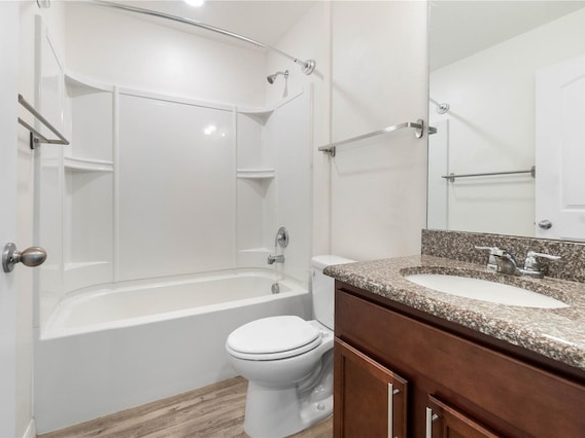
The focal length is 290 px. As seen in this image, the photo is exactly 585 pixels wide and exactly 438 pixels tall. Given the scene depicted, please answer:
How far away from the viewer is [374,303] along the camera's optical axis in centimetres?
83

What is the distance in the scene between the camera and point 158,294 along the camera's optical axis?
228 centimetres

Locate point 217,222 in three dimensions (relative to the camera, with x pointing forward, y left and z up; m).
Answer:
(2.62, 0.68, -0.03)

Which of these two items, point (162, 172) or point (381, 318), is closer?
point (381, 318)

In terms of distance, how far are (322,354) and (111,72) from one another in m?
2.45

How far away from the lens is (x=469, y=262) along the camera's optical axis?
1112mm

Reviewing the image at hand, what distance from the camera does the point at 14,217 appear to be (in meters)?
0.66

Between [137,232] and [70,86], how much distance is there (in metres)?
1.12

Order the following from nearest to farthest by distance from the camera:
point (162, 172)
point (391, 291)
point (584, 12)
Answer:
point (391, 291) → point (584, 12) → point (162, 172)

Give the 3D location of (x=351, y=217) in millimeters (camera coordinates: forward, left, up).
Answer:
(1833, -368, 9)

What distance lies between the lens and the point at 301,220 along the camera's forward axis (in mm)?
2174

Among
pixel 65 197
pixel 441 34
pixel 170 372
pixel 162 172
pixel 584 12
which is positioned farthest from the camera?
pixel 162 172

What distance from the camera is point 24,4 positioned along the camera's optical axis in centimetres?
121

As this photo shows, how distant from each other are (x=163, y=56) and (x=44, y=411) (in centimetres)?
246

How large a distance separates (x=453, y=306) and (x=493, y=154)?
771 millimetres

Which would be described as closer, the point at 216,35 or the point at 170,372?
the point at 170,372

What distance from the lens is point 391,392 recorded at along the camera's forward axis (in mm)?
741

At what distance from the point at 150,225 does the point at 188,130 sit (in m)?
0.87

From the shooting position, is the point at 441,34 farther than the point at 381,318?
Yes

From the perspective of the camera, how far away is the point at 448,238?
1214 mm

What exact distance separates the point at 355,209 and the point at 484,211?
2.49 ft

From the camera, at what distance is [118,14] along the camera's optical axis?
216 centimetres

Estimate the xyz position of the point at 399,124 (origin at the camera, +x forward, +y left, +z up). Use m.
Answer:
(1.37, -0.50, 0.44)
